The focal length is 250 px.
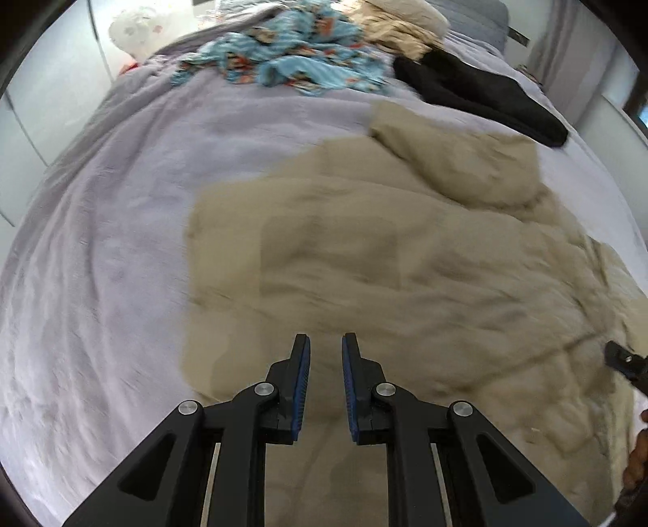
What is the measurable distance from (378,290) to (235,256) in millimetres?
104

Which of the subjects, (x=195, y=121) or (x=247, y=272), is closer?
(x=247, y=272)

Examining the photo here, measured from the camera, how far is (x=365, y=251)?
0.568ft

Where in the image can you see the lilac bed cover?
(101, 243)

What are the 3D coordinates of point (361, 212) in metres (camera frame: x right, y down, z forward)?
(0.028, -0.049, 0.185)

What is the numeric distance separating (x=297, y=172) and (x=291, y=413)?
7.63 inches

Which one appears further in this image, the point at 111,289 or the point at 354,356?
the point at 111,289

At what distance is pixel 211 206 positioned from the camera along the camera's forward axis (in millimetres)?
186

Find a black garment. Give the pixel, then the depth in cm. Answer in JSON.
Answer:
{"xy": [486, 93], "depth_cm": 33.2}

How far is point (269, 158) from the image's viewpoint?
9.97 inches

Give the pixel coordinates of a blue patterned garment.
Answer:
[292, 56]

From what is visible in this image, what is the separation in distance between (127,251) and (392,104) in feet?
1.11

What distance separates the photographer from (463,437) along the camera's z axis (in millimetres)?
50

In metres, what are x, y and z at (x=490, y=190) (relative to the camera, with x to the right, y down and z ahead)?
(0.179, -0.094, 0.216)

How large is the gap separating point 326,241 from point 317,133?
181mm

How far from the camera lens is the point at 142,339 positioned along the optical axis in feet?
0.55

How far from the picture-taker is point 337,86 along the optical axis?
32.7cm

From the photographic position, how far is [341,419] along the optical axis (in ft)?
0.45

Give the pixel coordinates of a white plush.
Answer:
[134, 32]

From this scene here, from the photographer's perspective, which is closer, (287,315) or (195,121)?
(287,315)

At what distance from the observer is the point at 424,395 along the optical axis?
5.79 inches
